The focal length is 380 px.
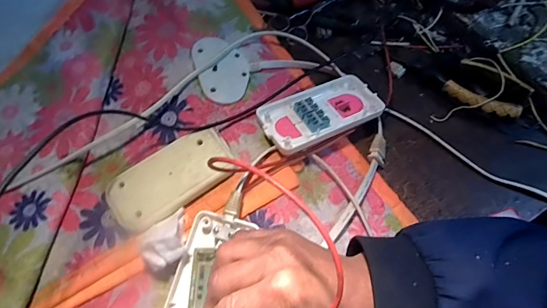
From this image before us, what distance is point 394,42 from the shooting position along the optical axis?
45.3cm

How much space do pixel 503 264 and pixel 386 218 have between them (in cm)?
10.4

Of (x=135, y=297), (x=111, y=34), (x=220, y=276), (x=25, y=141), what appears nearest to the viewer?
(x=220, y=276)

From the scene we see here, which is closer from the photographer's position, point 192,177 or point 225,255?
point 225,255

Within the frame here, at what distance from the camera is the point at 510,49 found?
408 millimetres

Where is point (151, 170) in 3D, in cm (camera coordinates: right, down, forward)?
(-11.1, 1.5, 34.8)

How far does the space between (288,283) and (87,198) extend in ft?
0.713

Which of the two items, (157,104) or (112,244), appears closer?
(112,244)

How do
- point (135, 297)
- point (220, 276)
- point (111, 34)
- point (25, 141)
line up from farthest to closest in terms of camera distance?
point (111, 34), point (25, 141), point (135, 297), point (220, 276)

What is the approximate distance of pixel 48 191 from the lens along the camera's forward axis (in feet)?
1.119

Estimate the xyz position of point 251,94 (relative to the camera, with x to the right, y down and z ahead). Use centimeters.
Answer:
(-2.3, -6.2, 39.4)

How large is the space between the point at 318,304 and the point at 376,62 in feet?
0.984

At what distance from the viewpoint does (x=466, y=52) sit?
44.2cm

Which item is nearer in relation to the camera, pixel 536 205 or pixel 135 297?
pixel 135 297

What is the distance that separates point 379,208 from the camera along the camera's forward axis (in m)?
0.365

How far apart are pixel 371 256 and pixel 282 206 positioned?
0.098m

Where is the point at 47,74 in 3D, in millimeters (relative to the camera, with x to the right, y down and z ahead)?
(-232, -81, 393)

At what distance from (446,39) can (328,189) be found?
0.784ft

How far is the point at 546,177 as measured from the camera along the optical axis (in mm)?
377

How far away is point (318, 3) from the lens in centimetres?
45.0

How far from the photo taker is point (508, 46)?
0.410 meters

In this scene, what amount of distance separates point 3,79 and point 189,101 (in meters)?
0.198

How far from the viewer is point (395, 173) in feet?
1.260
